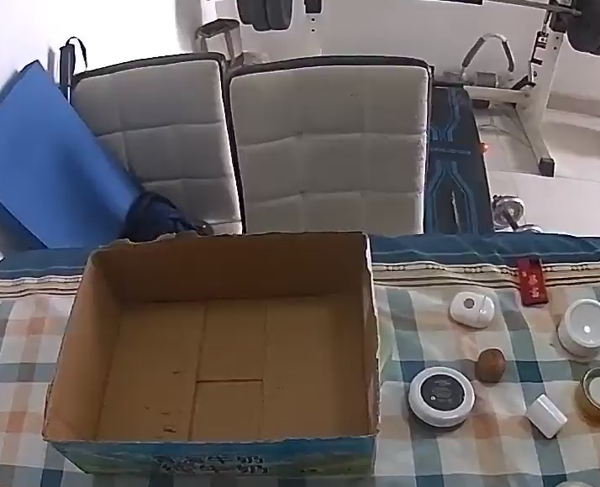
Of the point at <558, 258> and the point at <111, 164>, the one farther from the camera is the point at <111, 164>.
The range from the camera to the point at <44, 48> is 39.2 inches.
Relative to the camera, the point at <596, 337> sits at a depth of 21.3 inches.
